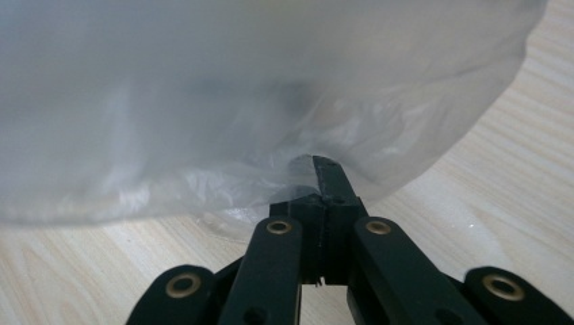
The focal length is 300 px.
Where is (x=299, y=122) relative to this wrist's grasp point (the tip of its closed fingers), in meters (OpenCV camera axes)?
(0.000, -0.033, 0.086)

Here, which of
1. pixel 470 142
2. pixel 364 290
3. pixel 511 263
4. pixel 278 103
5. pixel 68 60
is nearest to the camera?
pixel 364 290

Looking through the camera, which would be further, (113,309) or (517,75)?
(517,75)

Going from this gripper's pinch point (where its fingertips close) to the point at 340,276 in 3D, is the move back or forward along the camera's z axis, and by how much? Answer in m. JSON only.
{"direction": "back", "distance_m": 0.031}

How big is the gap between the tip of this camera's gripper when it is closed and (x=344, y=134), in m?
0.09

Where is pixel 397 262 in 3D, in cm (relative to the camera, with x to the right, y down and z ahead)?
(2.3, 2.1, 6.1)

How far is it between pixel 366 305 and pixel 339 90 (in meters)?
0.16

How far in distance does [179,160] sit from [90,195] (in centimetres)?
6.6

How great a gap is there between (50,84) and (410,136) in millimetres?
279

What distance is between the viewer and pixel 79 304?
0.567ft

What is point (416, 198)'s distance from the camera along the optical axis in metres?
0.17

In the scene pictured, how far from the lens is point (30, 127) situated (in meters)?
0.23

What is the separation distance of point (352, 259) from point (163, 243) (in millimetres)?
140

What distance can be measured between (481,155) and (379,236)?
0.463ft

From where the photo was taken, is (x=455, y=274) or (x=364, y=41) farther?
(x=364, y=41)

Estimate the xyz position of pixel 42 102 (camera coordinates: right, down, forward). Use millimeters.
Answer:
(-195, -48, 233)

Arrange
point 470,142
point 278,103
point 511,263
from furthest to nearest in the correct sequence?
point 278,103 > point 470,142 > point 511,263

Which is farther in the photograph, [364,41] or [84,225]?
[364,41]

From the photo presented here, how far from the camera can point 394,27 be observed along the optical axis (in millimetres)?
212

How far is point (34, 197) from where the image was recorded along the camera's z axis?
0.20 meters

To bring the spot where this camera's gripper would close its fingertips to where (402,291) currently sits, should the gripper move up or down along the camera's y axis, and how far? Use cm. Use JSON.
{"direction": "down", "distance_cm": 1.7}

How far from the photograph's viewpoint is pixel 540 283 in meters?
0.15

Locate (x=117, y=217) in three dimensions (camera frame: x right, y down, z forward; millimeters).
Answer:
(-111, 36, 191)

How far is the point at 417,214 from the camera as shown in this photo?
166 millimetres

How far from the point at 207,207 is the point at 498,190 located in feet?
0.56

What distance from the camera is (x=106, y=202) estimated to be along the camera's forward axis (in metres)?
0.20

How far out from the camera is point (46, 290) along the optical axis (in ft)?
0.58
